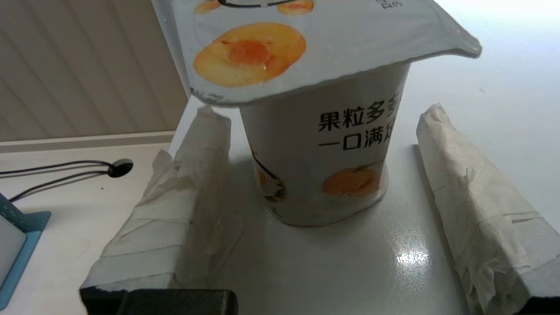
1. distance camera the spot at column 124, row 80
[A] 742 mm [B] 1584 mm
A
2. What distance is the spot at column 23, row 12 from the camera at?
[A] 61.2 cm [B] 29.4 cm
A
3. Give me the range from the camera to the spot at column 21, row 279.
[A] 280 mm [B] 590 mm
B
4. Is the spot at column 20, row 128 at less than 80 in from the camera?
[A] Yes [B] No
A
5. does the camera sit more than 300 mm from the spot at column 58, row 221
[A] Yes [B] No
A
